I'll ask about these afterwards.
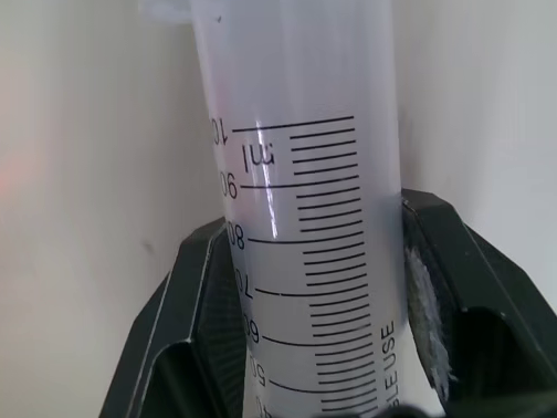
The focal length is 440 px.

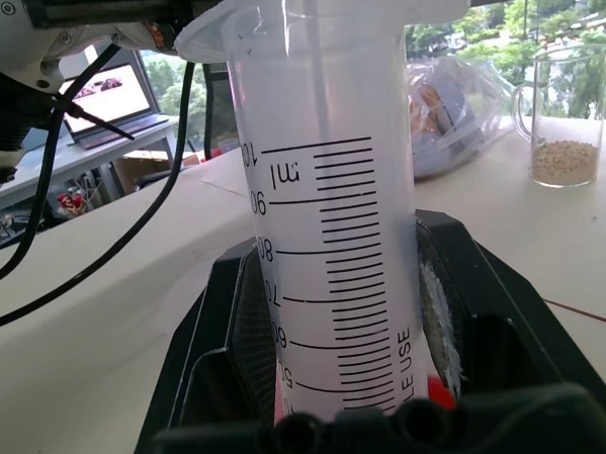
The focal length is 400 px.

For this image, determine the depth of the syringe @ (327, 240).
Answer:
0.074 meters
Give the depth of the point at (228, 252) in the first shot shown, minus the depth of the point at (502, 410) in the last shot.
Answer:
0.028 meters
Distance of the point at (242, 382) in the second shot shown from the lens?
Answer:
0.063 meters
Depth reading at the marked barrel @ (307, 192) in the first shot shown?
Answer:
0.073 meters
